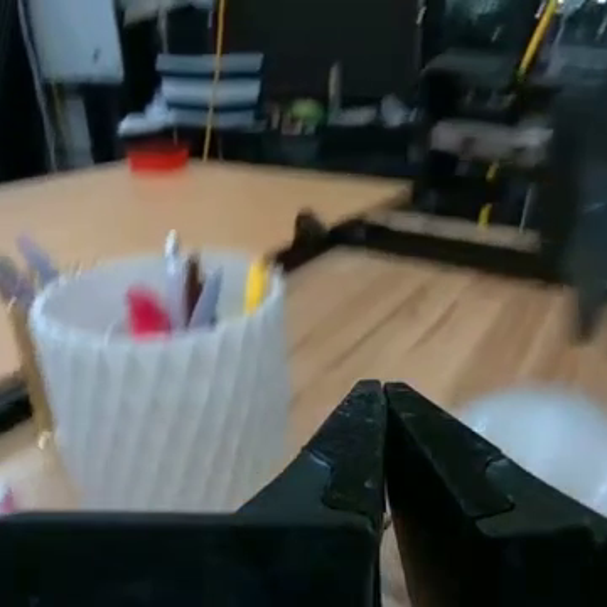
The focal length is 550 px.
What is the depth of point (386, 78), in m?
2.474
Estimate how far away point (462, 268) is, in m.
0.641
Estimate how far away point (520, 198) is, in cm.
21.8
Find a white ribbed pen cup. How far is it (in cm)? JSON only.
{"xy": [169, 403], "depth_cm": 22.7}
